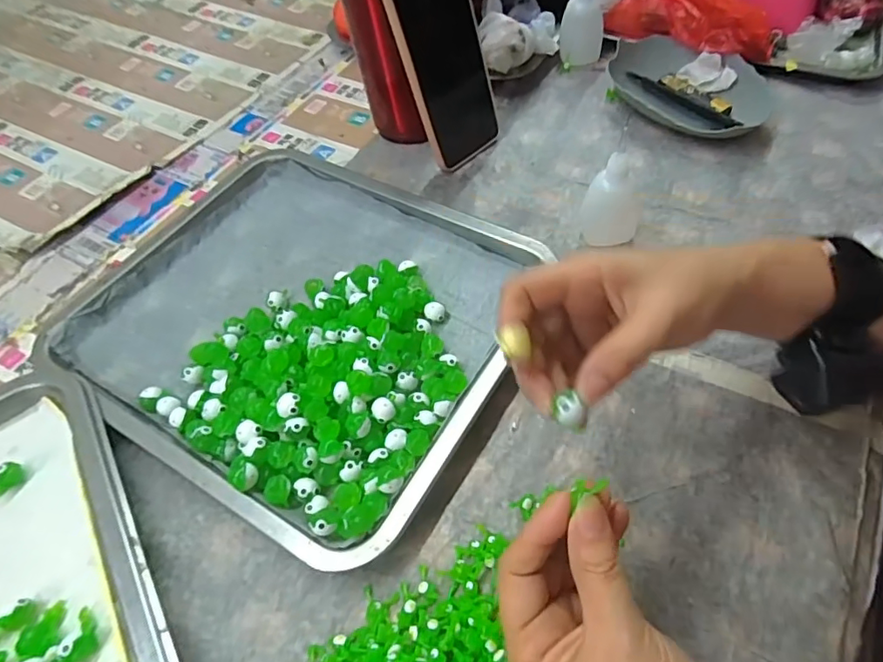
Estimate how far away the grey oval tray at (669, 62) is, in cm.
52.7
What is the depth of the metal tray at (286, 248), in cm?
39.3
